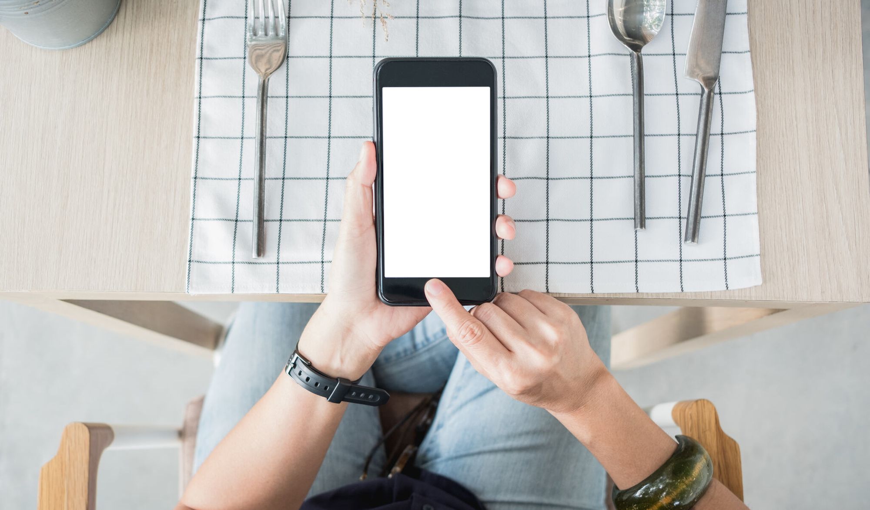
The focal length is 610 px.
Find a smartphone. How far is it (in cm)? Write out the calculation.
Position in the image: (435, 178)
Opposite edges: (426, 304), (435, 58)
Apparent span = sqrt((435 - 426)^2 + (304 - 58)^2) = 246 px
Physical span: about 14.9 cm
Distance from the camera = focal length * physical span / apparent span = 610 * 14.9 / 246 = 36.9 cm
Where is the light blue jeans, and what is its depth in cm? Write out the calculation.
Position in the image: (458, 428)
Opposite edges: (218, 366), (601, 467)
Apparent span = sqrt((601 - 218)^2 + (467 - 366)^2) = 396 px
Physical span: about 31.5 cm
Distance from the camera = focal length * physical span / apparent span = 610 * 31.5 / 396 = 48.5 cm
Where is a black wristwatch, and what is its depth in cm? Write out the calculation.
Position in the image: (331, 384)
Opposite edges: (284, 366), (385, 403)
Apparent span = sqrt((385 - 284)^2 + (403 - 366)^2) = 108 px
Physical span: about 7.1 cm
Distance from the camera = focal length * physical span / apparent span = 610 * 7.1 / 108 = 40.1 cm
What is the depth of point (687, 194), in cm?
40.3
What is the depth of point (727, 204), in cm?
40.1
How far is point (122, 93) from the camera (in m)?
0.415
